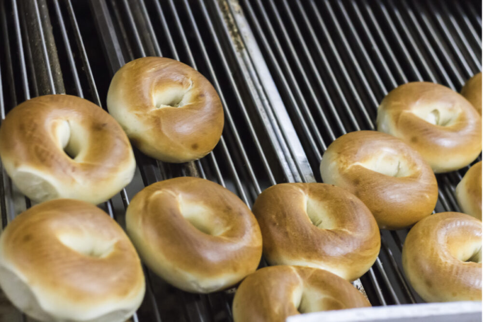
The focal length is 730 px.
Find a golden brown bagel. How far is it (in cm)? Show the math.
Location: (194, 234)
Edge pixels: (130, 204), (257, 263)
Size in pixels = √((257 - 130)² + (263 - 204)²) = 140 px
Physical size ≈ 10.5 cm
Depth = focal length · physical size / size in pixels = 730 · 10.5 / 140 = 54.8 cm
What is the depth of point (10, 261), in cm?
47.9
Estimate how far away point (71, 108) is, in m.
0.581
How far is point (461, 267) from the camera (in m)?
0.592
